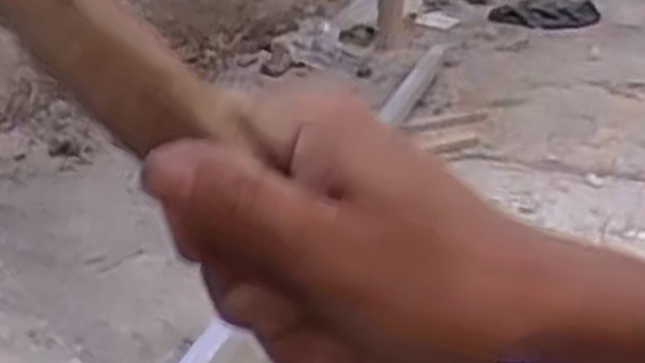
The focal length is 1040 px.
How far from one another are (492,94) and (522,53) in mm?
274

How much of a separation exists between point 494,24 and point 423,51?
0.285 m

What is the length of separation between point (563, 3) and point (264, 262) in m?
2.381

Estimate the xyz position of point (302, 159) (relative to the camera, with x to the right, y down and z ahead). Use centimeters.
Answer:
(-0.6, -0.6, 30.6)

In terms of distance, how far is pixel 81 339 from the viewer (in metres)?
1.439

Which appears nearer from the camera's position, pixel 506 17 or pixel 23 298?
pixel 23 298

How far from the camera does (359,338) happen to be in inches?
12.71

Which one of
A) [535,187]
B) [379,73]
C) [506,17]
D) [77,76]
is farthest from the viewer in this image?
[506,17]

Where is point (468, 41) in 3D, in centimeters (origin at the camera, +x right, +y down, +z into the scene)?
(32.0, -31.0, 237.3)

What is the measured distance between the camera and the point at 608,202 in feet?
5.654

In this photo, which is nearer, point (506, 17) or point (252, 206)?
point (252, 206)

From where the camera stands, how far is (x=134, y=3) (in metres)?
2.753

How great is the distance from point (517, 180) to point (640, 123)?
285 millimetres

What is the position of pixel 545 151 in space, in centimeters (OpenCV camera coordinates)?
(38.5, -5.2, 187.7)

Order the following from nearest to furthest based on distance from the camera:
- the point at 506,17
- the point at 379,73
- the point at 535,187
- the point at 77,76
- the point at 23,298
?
the point at 77,76 < the point at 23,298 < the point at 535,187 < the point at 379,73 < the point at 506,17

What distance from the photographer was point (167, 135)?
0.303m

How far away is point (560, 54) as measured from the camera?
88.52 inches

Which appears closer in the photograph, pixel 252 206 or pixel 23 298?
pixel 252 206

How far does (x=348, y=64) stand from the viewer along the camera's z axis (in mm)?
2333

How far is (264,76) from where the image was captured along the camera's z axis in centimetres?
233.2

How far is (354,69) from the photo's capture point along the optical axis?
7.586 ft

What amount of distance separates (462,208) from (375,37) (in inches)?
84.44
